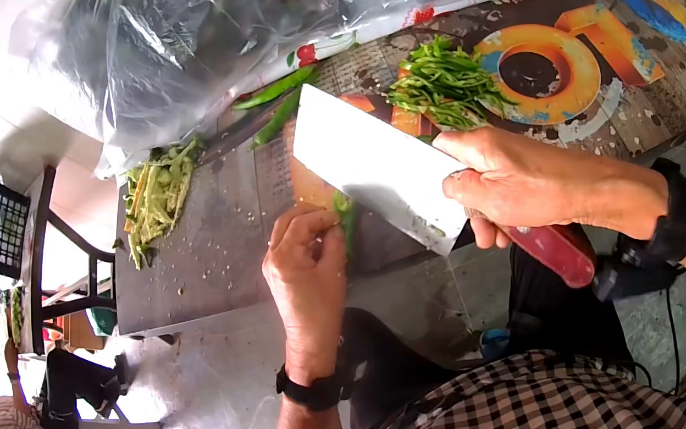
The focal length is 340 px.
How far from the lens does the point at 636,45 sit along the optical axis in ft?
0.795

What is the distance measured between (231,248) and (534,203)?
323 mm

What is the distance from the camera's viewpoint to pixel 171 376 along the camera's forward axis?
1.302 m

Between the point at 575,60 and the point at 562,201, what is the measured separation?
23.8 centimetres

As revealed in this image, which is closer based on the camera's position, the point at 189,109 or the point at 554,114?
the point at 554,114

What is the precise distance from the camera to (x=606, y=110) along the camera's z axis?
9.75 inches

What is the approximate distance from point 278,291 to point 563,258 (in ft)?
0.714

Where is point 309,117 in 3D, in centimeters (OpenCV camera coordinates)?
(-3.2, -8.8, 30.1)

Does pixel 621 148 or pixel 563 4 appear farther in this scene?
pixel 563 4

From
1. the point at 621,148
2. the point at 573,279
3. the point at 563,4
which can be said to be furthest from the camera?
the point at 563,4

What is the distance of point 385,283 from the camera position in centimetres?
105.7

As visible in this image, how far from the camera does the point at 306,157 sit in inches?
12.86

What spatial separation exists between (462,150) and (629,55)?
0.927 ft

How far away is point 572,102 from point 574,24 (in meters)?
0.125

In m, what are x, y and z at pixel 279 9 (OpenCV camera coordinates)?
(-0.094, -0.276, 0.396)

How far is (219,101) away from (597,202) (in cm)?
42.8

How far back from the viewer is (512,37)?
1.022ft

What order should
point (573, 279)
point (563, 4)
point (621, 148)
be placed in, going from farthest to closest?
point (563, 4), point (621, 148), point (573, 279)

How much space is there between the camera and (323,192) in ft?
1.159

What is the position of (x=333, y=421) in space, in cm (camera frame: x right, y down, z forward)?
(-1.4, 19.7, 27.7)

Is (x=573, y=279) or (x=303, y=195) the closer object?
(x=573, y=279)

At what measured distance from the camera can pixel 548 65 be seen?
0.944ft

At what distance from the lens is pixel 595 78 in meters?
0.261
